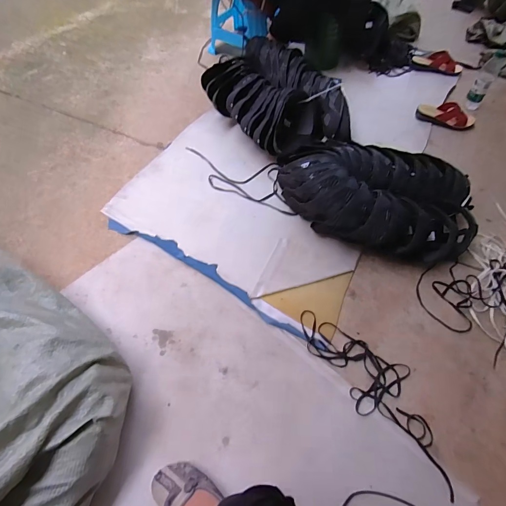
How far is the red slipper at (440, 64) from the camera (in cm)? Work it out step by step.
Opposite edges: (411, 58), (463, 67)
Actual span across the line of sight ≈ 24.1 cm
Span in pixels = √((463 - 411)² + (67 - 58)²) = 53 px
Focal length ≈ 330 px
Distance = focal length × actual span / span in pixels = 330 × 24.1 / 53 = 150.1 cm
